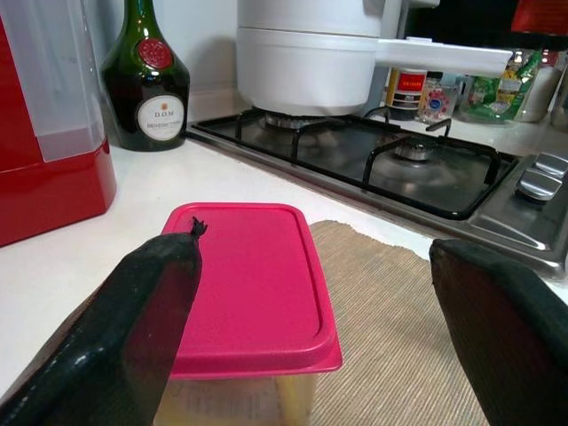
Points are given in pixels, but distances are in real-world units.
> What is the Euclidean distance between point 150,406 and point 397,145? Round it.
0.37 m
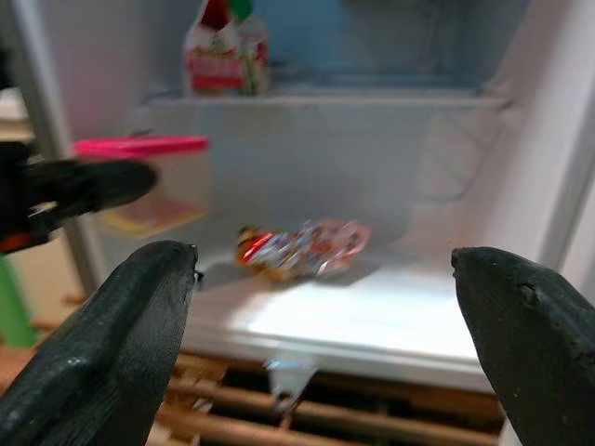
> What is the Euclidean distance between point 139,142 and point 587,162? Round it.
0.30 m
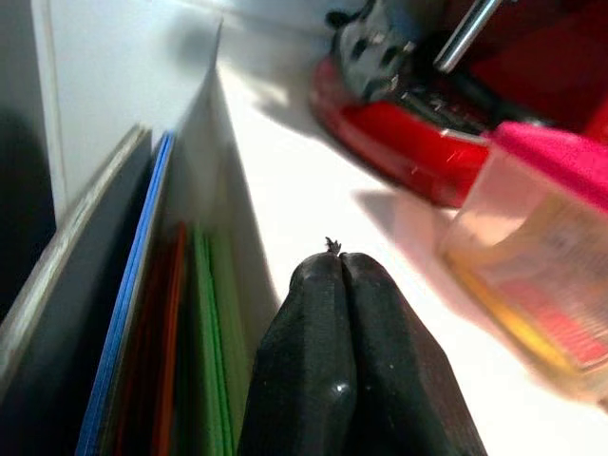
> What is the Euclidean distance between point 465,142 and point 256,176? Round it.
0.13 m
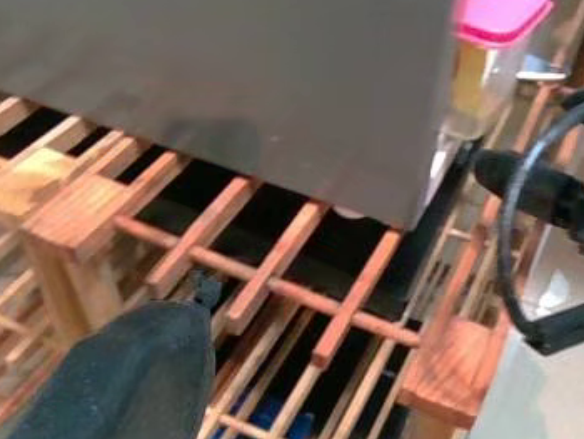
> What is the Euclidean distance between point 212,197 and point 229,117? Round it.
0.07 m
